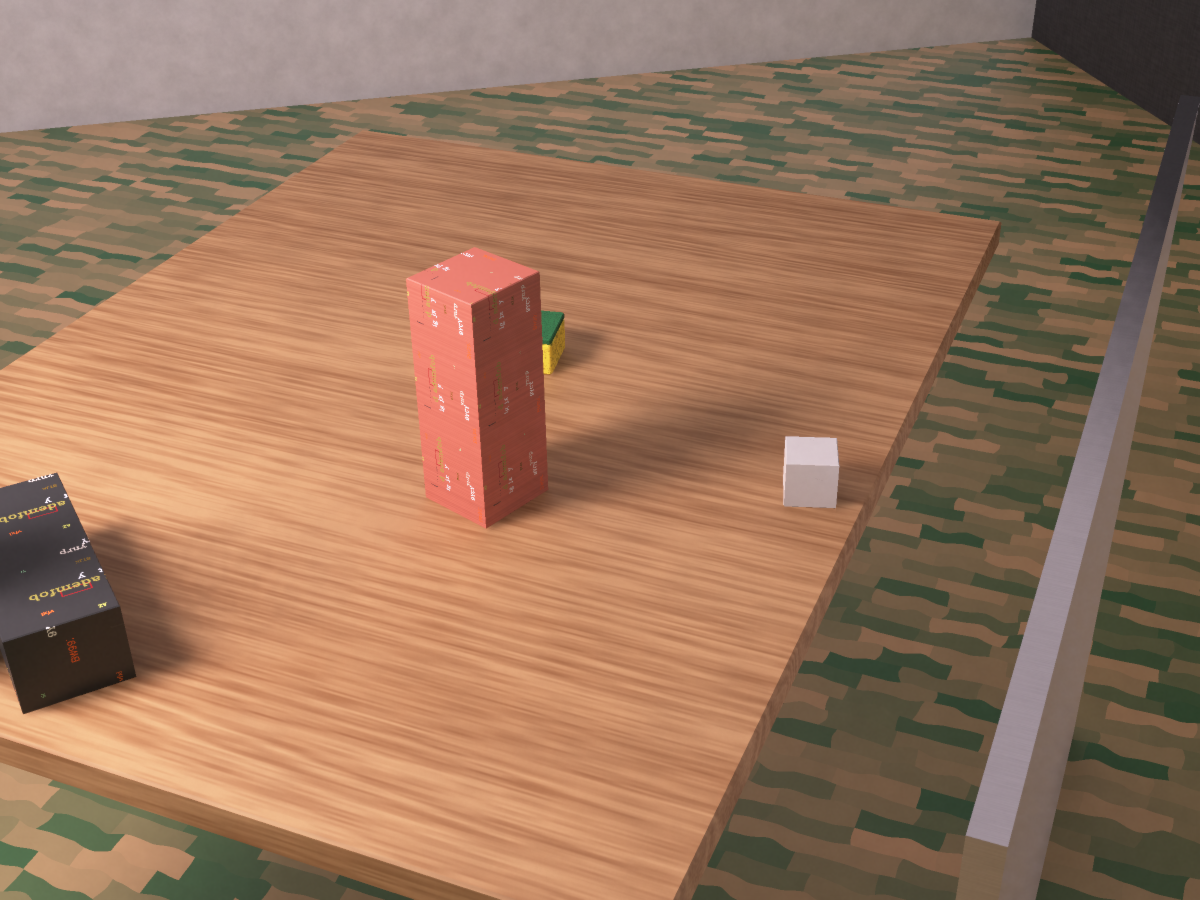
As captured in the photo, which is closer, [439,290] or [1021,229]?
[439,290]

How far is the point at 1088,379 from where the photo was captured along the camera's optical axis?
2.876 metres

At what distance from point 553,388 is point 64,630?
534 millimetres

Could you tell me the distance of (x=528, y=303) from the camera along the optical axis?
1.182 meters

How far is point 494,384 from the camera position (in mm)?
1185

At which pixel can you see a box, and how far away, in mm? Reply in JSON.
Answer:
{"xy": [55, 600], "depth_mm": 1063}

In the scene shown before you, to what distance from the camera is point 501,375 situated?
3.896 feet

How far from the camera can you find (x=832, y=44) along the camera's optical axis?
4488 millimetres

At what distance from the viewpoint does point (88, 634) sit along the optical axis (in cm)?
105.6

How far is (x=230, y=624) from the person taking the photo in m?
1.142

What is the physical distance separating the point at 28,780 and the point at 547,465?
3.558 feet

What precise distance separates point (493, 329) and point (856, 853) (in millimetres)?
1021

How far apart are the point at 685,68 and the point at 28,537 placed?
3556 mm

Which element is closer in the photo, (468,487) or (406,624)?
(406,624)

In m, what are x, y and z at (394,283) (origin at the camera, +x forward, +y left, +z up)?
(1.625, 0.218, 0.176)

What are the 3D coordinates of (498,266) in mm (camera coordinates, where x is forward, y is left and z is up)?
(1187, 78, 142)

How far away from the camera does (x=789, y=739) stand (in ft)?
6.784

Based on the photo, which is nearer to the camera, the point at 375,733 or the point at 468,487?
the point at 375,733
